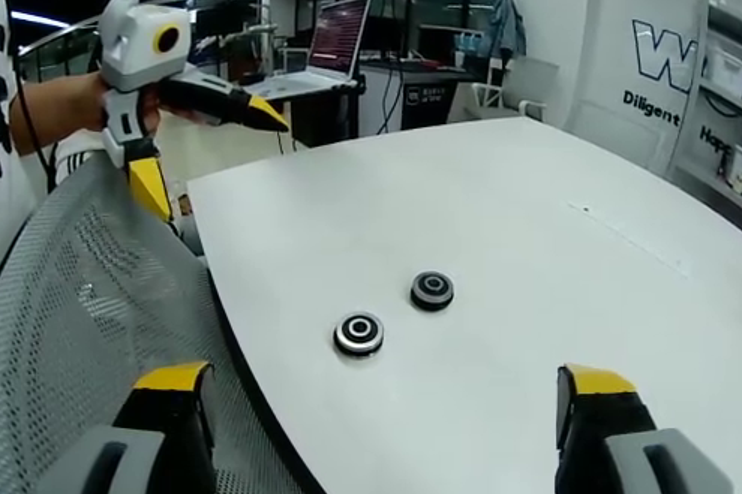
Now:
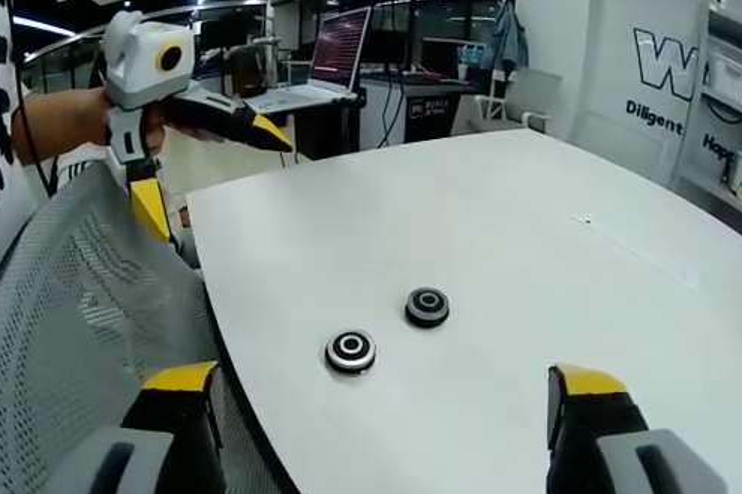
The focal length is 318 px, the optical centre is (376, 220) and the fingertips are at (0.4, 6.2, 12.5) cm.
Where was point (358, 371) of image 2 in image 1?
[366, 353]
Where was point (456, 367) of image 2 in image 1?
[461, 351]
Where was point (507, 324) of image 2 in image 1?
[509, 309]
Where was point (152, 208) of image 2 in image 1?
[152, 188]
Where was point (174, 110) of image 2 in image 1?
[170, 92]
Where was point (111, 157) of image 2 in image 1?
[109, 140]
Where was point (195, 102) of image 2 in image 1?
[191, 84]
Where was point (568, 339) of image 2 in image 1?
[568, 327]
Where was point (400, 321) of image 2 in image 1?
[406, 304]
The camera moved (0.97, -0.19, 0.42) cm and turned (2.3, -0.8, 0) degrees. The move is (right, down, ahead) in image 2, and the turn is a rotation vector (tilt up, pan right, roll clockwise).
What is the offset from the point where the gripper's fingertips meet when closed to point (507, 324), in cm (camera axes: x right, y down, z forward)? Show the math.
Same point in image 1: (509, 309)
Lens distortion: too large to triangulate
Depth ≈ 30.0 cm
Right of the camera ≈ 13.6 cm
Down from the camera ≈ 10.8 cm
Offset = (right, down, depth) − fingertips = (13.6, 10.8, 30.0) − (0.4, 6.2, 12.5) = (13.2, 4.6, 17.5) cm
Would closing now pinch that exact spot? no
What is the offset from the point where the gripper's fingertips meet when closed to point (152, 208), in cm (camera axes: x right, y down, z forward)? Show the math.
Same point in image 1: (152, 188)
Lens distortion: too large to triangulate
Depth ≈ 17.0 cm
Right of the camera ≈ -14.7 cm
Down from the camera ≈ -0.8 cm
Offset = (right, down, depth) − fingertips = (-14.7, -0.8, 17.0) − (0.4, 6.2, 12.5) = (-15.1, -7.0, 4.5) cm
Would closing now pinch that exact spot? no
